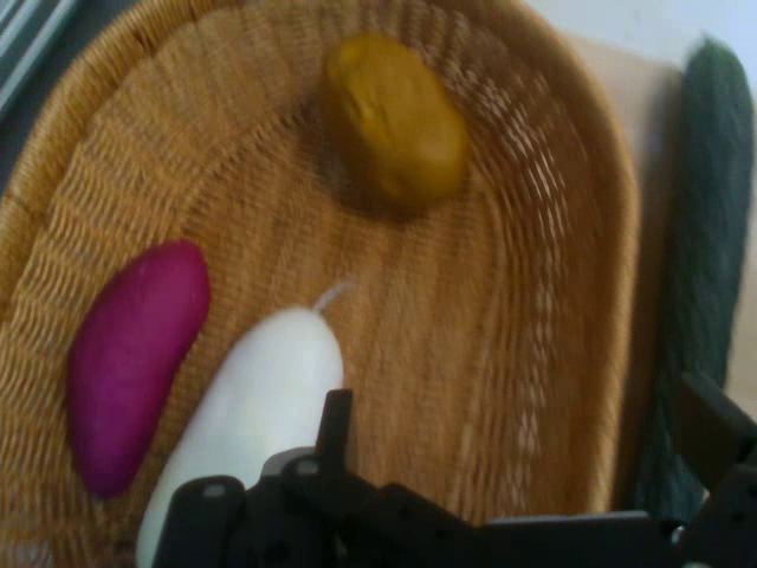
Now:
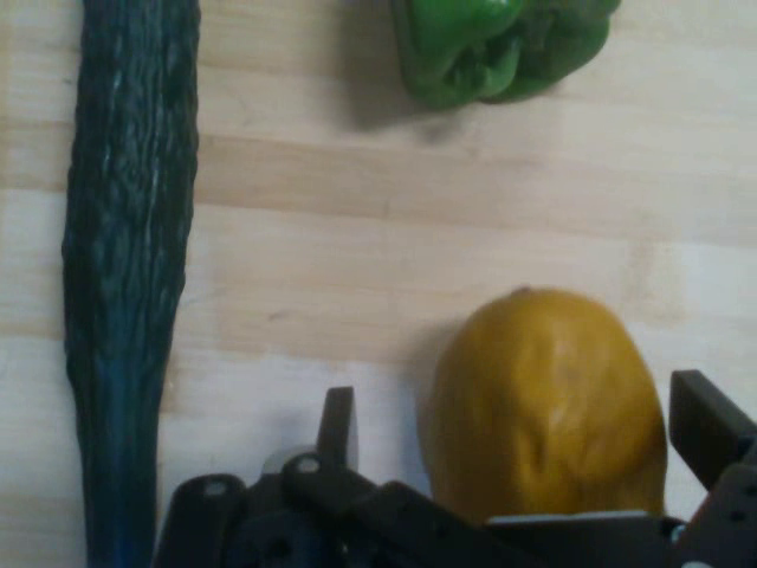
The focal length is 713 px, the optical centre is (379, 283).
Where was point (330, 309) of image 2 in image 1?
out of view
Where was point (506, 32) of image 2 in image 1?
out of view
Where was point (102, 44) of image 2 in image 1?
[681, 360]
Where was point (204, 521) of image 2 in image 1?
on the gripper
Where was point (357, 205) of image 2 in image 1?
out of view
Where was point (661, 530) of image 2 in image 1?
on the gripper
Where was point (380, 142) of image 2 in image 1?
out of view
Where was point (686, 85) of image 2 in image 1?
out of view
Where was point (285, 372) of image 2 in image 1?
out of view
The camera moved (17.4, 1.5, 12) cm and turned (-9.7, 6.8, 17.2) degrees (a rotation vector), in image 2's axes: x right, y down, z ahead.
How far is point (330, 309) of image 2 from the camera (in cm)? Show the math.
Match in image 1: out of view, so can't triangulate
Depth by eye ≈ 23.5 cm
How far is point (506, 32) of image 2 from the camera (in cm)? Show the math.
Match in image 1: out of view, so can't triangulate
Depth by eye ≈ 21.2 cm
